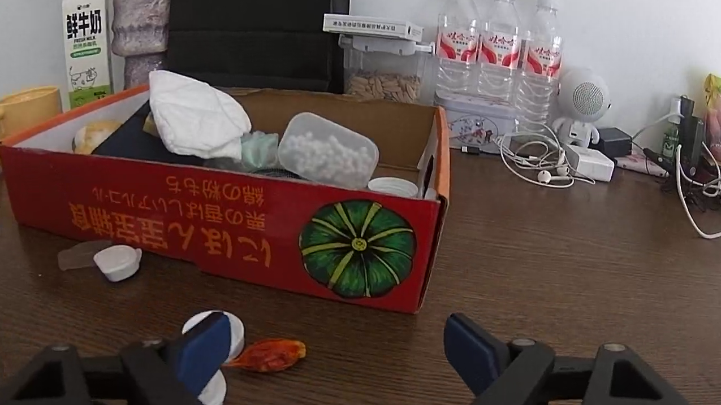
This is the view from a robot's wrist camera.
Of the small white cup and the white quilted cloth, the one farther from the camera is the white quilted cloth.
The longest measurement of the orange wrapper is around 3.2 centimetres.
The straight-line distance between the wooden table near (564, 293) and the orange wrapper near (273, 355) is 19.5 centimetres.
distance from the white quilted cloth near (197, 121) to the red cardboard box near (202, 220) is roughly 8.8 centimetres
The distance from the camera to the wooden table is 25.3 centimetres.
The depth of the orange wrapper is 18.4 centimetres.
